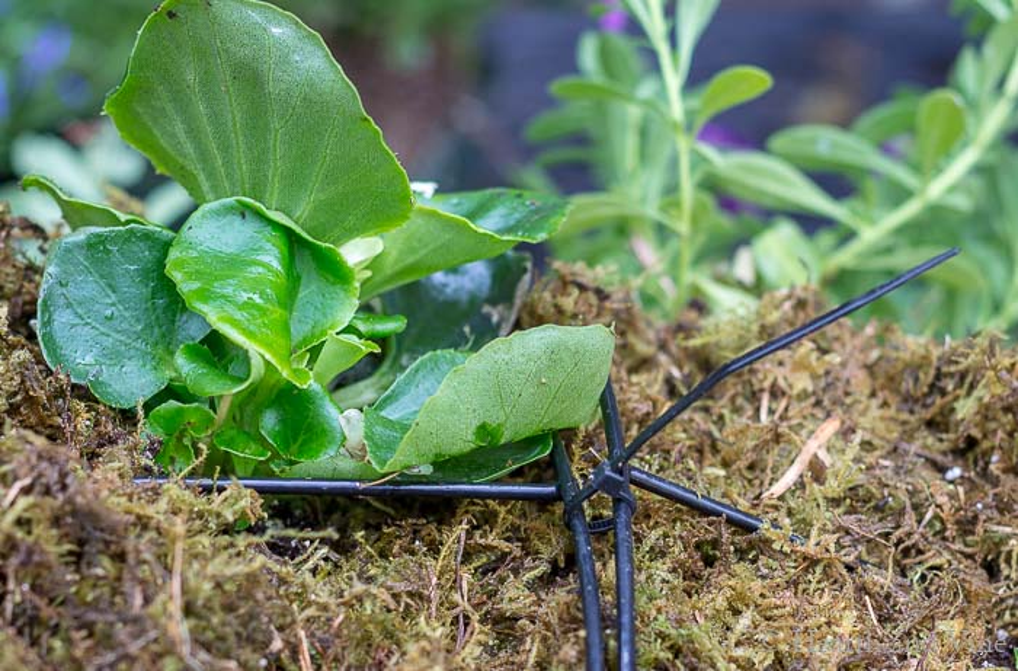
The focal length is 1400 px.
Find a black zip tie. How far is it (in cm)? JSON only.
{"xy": [749, 361], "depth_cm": 27.9}
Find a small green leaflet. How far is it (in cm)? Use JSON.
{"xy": [505, 395], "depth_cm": 26.3}
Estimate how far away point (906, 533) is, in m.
0.292
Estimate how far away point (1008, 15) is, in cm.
36.3
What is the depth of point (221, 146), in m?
0.279
